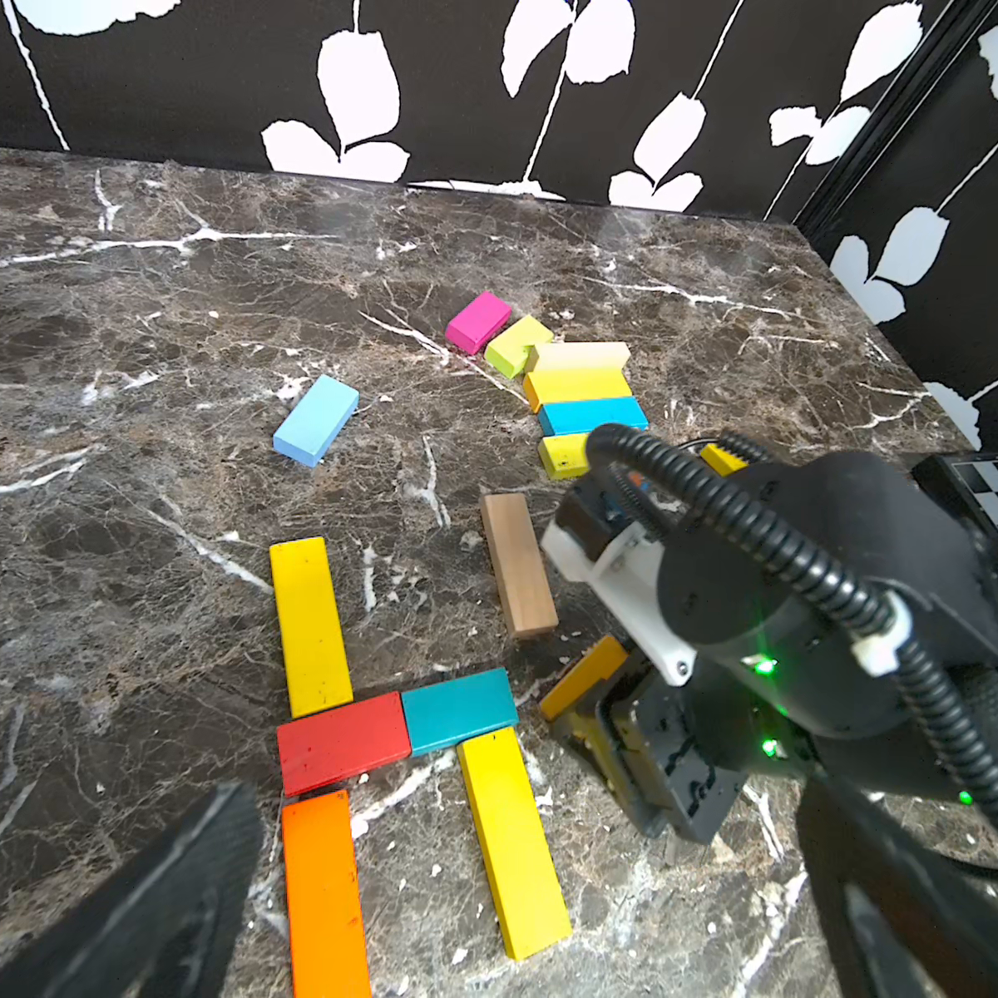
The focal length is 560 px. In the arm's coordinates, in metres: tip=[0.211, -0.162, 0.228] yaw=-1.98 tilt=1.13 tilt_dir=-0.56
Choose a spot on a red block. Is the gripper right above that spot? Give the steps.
Red block: pixel (342, 743)
Where the gripper would land: (380, 881)
Offset right in the image: about -0.028 m
Offset up in the image: about 0.052 m
Image right, in the arm's axes = (cos(yaw), sin(yaw)) = (cos(-1.98), sin(-1.98)) = (-0.398, -0.917)
Image up, in the arm's axes = (-sin(yaw), cos(yaw)) = (0.917, -0.398)
Move = offset right * image right + offset up * image up = -0.028 * (-0.398, -0.917) + 0.052 * (0.917, -0.398) = (0.059, 0.005) m
Target = tip + move = (0.211, -0.162) + (0.059, 0.005) = (0.270, -0.157) m
Distance to move = sqrt(0.059^2 + 0.005^2) = 0.059 m
Lined up (within 0.02 m)? 0.059 >= 0.02, so no
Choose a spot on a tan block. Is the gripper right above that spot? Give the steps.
Tan block: pixel (517, 565)
Where the gripper would land: (380, 881)
Offset right in the image: about 0.060 m
Offset up in the image: about 0.158 m
Image right, in the arm's axes = (cos(yaw), sin(yaw)) = (cos(-1.98), sin(-1.98)) = (-0.398, -0.917)
Image up, in the arm's axes = (-sin(yaw), cos(yaw)) = (0.917, -0.398)
Move = offset right * image right + offset up * image up = 0.060 * (-0.398, -0.917) + 0.158 * (0.917, -0.398) = (0.121, -0.118) m
Target = tip + move = (0.211, -0.162) + (0.121, -0.118) = (0.332, -0.280) m
Distance to move = sqrt(0.121^2 + (-0.118)^2) = 0.169 m
Lined up (within 0.02 m)? 0.169 >= 0.02, so no
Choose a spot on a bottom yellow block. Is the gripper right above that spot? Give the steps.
Bottom yellow block: pixel (513, 842)
Where the gripper would land: (380, 881)
Offset right in the image: about 0.061 m
Offset up in the image: about 0.015 m
Image right, in the arm's axes = (cos(yaw), sin(yaw)) = (cos(-1.98), sin(-1.98)) = (-0.398, -0.917)
Image up, in the arm's axes = (-sin(yaw), cos(yaw)) = (0.917, -0.398)
Move = offset right * image right + offset up * image up = 0.061 * (-0.398, -0.917) + 0.015 * (0.917, -0.398) = (-0.011, -0.062) m
Target = tip + move = (0.211, -0.162) + (-0.011, -0.062) = (0.200, -0.224) m
Distance to move = sqrt((-0.011)^2 + (-0.062)^2) = 0.063 m
Lined up (within 0.02 m)? 0.063 >= 0.02, so no
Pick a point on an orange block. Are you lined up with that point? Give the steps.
Orange block: pixel (325, 891)
Where the gripper would land: (380, 881)
Offset right in the image: about -0.025 m
Offset up in the image: about -0.004 m
Image right, in the arm's axes = (cos(yaw), sin(yaw)) = (cos(-1.98), sin(-1.98)) = (-0.398, -0.917)
Image up, in the arm's axes = (-sin(yaw), cos(yaw)) = (0.917, -0.398)
Move = offset right * image right + offset up * image up = -0.025 * (-0.398, -0.917) + (-0.004) * (0.917, -0.398) = (0.006, 0.025) m
Target = tip + move = (0.211, -0.162) + (0.006, 0.025) = (0.217, -0.137) m
Distance to move = sqrt(0.006^2 + 0.025^2) = 0.026 m
Lined up (within 0.02 m)? 0.026 >= 0.02, so no
